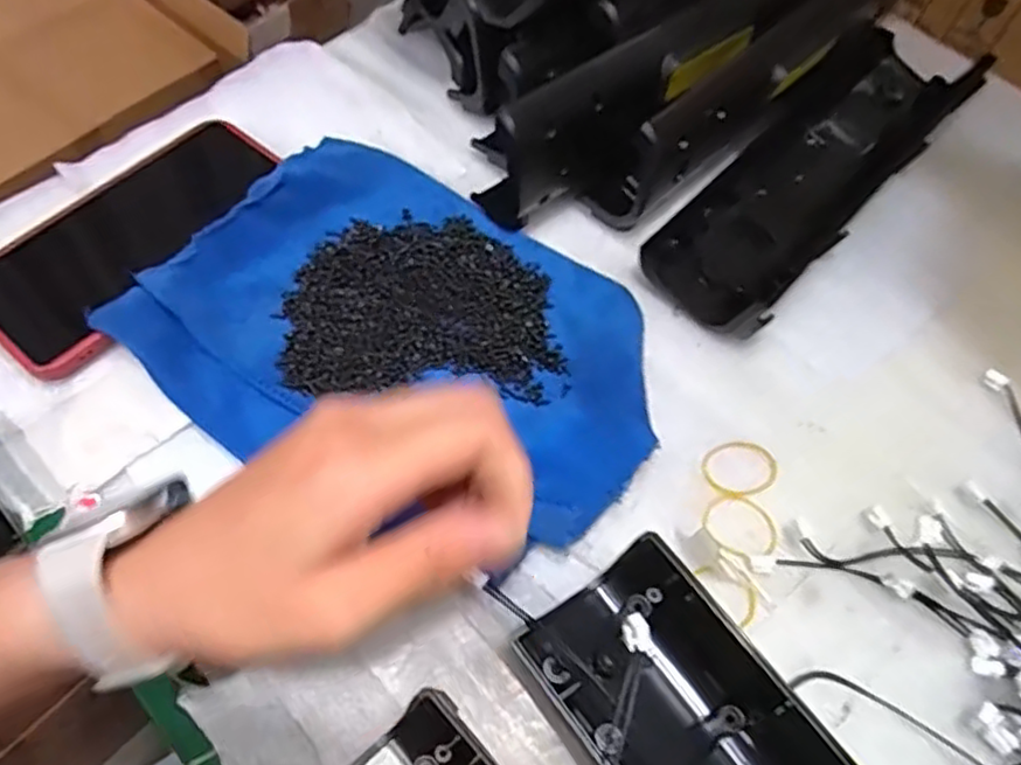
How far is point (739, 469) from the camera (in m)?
0.334
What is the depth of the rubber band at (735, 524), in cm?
32.5
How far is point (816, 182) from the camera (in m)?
0.390
